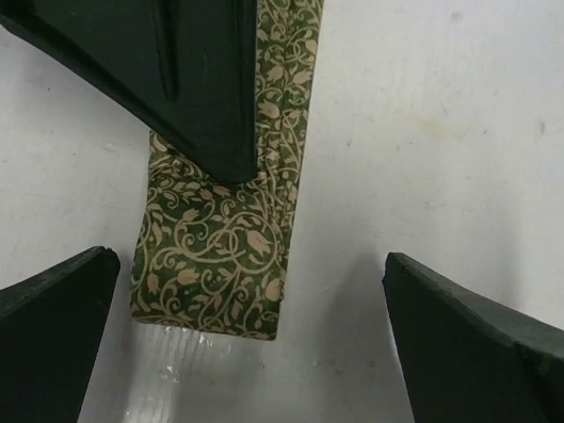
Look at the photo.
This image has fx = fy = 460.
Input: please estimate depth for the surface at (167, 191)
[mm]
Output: Approximately 138 millimeters.
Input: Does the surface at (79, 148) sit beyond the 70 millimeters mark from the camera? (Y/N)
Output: Y
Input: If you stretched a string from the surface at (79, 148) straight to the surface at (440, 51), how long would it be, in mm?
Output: Approximately 147 millimeters.
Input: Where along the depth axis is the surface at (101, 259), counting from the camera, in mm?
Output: Somewhere near 135 millimeters.
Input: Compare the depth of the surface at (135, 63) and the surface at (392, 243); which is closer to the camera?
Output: The surface at (135, 63) is nearer.
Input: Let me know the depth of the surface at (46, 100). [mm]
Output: I'd say 172 millimeters.
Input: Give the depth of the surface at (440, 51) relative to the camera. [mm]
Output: Somewhere near 188 millimeters.
